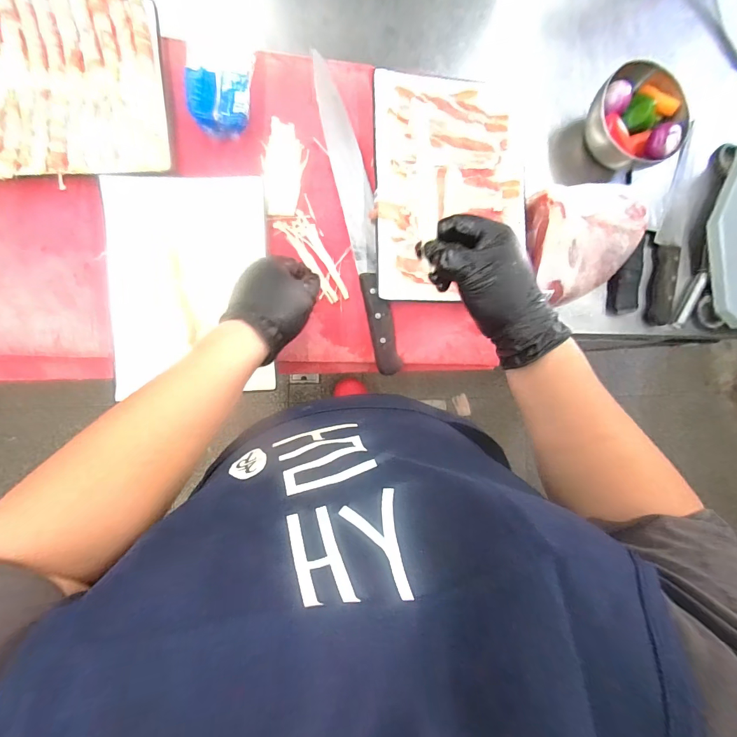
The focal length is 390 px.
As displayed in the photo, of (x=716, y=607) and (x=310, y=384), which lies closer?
(x=716, y=607)

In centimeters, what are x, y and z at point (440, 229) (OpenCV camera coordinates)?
(6.2, -12.0, 33.6)

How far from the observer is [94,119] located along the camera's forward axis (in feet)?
1.448

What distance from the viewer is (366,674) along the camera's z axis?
170 mm

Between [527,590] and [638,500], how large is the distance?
16.7 centimetres

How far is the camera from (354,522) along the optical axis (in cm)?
25.4

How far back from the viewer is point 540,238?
51.2cm

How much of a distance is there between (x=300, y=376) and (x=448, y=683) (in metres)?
1.135

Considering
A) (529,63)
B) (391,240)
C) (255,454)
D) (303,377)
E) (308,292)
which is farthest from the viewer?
(303,377)

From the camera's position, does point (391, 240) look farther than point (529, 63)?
No

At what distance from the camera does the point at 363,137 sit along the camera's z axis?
1.654 ft

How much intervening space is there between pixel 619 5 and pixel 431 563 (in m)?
0.903

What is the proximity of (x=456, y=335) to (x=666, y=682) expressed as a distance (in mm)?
405

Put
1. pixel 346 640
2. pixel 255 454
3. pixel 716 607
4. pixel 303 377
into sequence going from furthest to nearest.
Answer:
pixel 303 377 → pixel 255 454 → pixel 716 607 → pixel 346 640

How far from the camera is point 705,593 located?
0.720 ft

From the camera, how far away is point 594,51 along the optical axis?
0.626 metres

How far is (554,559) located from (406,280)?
36.1 cm

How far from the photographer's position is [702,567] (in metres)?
0.245

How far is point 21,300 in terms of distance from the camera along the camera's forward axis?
0.440 metres

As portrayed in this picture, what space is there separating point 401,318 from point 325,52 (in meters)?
0.393

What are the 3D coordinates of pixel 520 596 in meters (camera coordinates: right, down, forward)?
(0.077, 0.115, 0.197)

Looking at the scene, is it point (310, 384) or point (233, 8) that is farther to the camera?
point (310, 384)

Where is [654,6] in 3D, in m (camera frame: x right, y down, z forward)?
(0.477, -0.603, 0.648)
